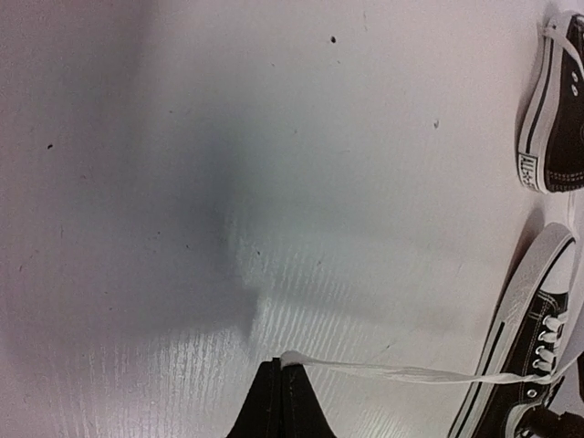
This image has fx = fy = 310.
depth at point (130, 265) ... 92 millimetres
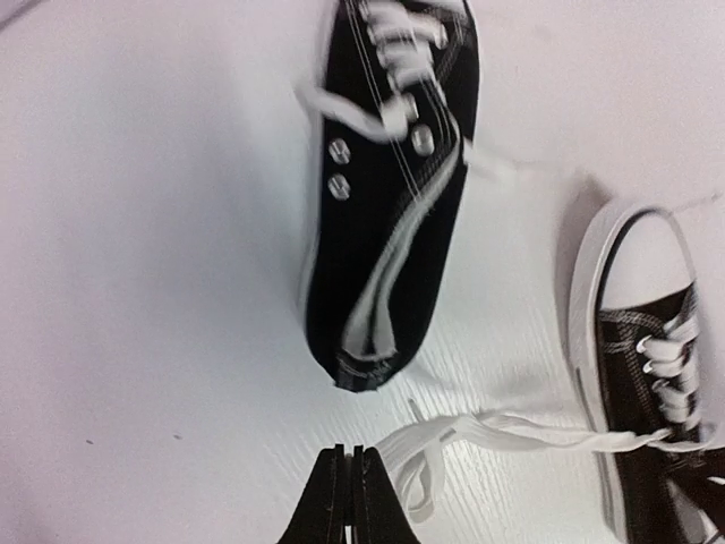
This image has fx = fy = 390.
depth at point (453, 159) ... 169 millimetres
